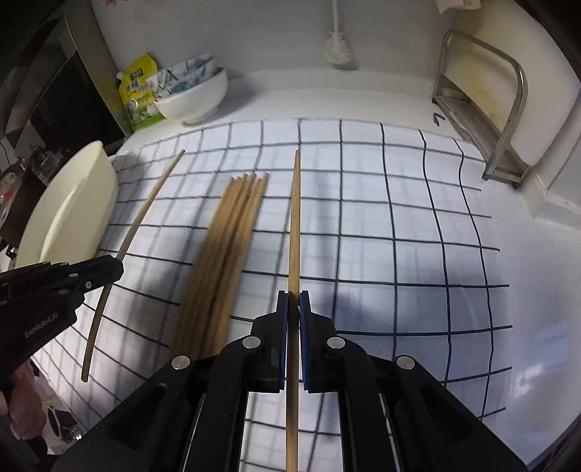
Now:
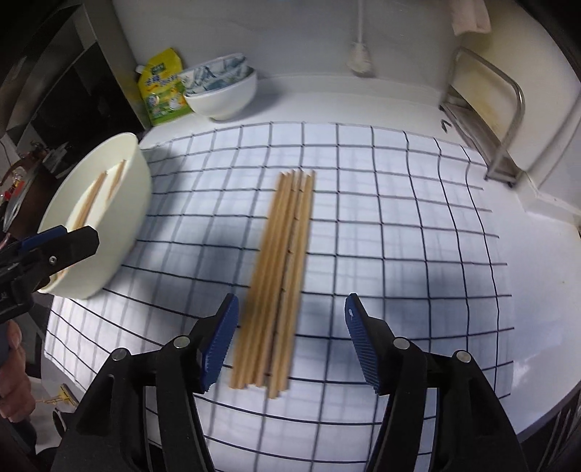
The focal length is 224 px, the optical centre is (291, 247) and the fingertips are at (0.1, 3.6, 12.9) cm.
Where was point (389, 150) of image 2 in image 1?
[360, 146]
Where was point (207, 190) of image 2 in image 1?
[161, 198]
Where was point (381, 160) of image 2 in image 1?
[350, 158]
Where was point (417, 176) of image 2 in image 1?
[395, 175]
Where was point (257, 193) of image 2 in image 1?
[205, 201]
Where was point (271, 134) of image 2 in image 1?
[230, 135]
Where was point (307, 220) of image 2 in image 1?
[248, 231]
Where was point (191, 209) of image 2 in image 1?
[144, 218]
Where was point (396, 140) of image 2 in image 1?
[370, 133]
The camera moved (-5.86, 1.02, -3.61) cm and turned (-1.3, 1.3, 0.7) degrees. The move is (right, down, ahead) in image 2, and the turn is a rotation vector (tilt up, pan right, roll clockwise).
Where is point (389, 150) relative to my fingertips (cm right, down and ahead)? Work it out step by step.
Match in image 1: (360, 146)
Lens distortion: too large to triangulate
Depth by eye ≈ 25.4 cm
Right of the camera ≈ 12.8 cm
Down from the camera ≈ -12.7 cm
Offset = (right, down, depth) - fingertips = (12.8, -12.7, 25.4) - (0.1, 3.6, 12.9) = (12.7, -16.3, 12.5) cm
Between the fingers? no
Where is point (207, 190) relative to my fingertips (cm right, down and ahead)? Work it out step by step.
Match in image 1: (161, 198)
Lens distortion: too large to triangulate
Depth by eye ≈ 27.1 cm
Right of the camera ≈ -11.1 cm
Down from the camera ≈ -7.5 cm
Offset = (right, down, depth) - fingertips = (-11.1, -7.5, 27.1) - (0.1, 3.6, 12.9) = (-11.2, -11.1, 14.2) cm
Between the fingers? no
